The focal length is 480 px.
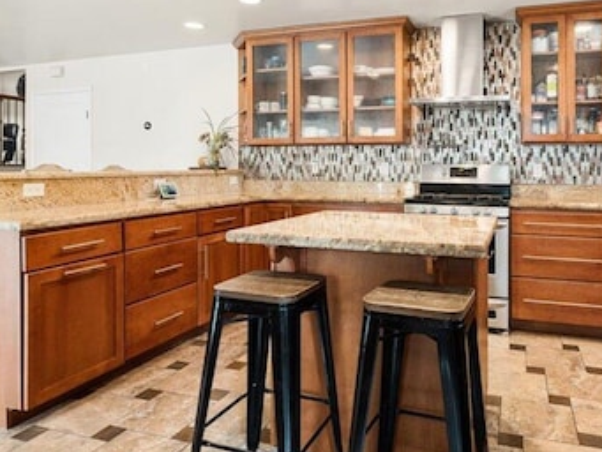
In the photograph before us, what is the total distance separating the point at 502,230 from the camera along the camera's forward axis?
10.2 feet

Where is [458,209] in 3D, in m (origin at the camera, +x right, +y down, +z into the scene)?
(1.12, -0.12, 3.27)

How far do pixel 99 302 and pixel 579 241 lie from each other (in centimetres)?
281

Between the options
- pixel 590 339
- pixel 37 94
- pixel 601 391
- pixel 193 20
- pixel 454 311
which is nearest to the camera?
pixel 454 311

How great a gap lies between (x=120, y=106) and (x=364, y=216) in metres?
4.13

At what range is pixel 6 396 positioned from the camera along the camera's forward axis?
7.95 feet

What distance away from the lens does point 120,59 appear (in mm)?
5363

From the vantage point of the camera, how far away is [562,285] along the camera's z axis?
299cm

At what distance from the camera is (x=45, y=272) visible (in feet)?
7.81

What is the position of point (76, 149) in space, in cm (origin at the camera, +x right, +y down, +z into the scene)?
(-242, -90, 577)

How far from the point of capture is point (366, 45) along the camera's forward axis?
12.6ft

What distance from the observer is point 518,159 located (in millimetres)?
3617

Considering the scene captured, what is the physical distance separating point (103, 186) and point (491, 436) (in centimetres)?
272

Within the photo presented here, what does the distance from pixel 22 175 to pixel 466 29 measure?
3093 mm

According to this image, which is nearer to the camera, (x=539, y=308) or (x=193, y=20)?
(x=539, y=308)

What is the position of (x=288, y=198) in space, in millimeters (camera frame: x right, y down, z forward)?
(-72, -241, 3999)

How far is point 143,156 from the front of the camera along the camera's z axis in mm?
5390

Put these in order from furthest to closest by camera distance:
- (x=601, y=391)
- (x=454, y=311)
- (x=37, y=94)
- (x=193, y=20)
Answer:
(x=37, y=94) → (x=193, y=20) → (x=601, y=391) → (x=454, y=311)

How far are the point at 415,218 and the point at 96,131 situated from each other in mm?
4548

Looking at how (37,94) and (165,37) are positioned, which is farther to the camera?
(37,94)

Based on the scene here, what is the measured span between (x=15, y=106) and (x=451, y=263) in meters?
7.61

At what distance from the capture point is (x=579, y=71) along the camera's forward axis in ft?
10.4

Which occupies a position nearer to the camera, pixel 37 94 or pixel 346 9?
pixel 346 9
